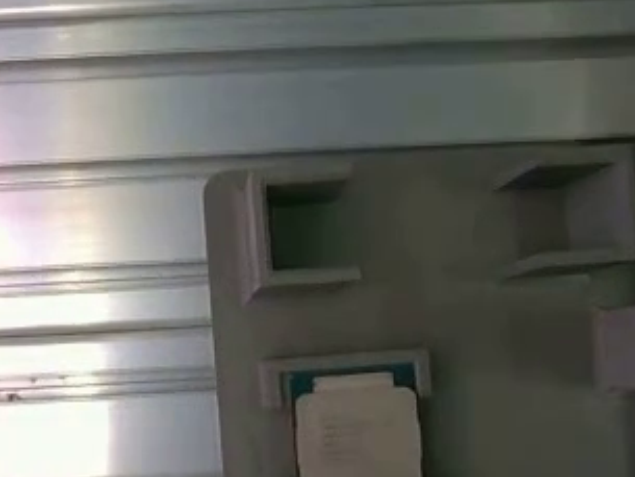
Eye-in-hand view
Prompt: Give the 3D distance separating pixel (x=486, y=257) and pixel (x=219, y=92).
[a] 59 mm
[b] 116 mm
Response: [b] 116 mm

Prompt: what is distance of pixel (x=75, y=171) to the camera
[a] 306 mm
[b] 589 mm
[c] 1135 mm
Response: [a] 306 mm

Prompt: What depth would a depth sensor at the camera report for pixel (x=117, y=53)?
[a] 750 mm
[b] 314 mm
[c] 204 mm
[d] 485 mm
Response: [b] 314 mm

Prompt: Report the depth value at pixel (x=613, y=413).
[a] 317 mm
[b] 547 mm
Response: [a] 317 mm

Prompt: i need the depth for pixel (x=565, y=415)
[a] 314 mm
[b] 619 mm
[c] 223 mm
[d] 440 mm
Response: [a] 314 mm

